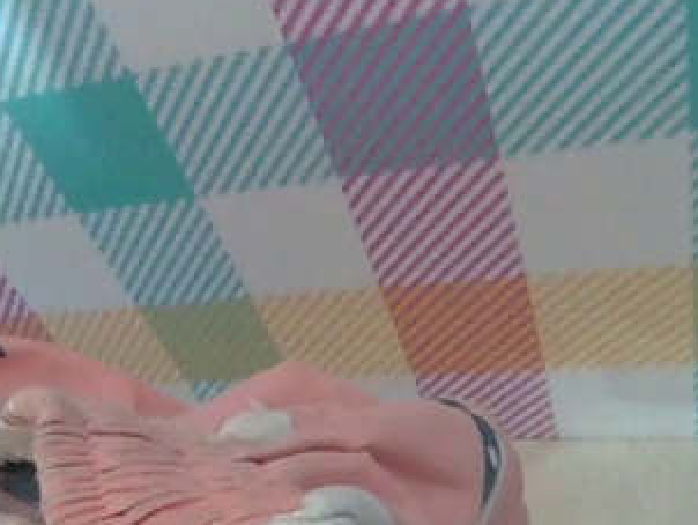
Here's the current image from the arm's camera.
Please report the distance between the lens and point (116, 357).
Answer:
668 mm
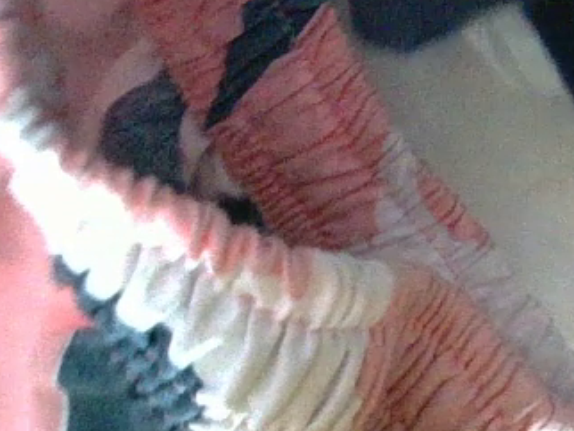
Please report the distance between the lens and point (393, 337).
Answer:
84 mm
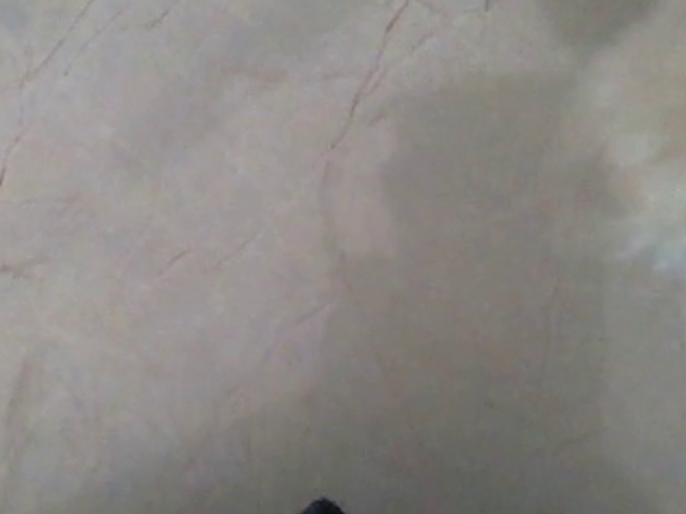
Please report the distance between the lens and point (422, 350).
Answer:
156 mm
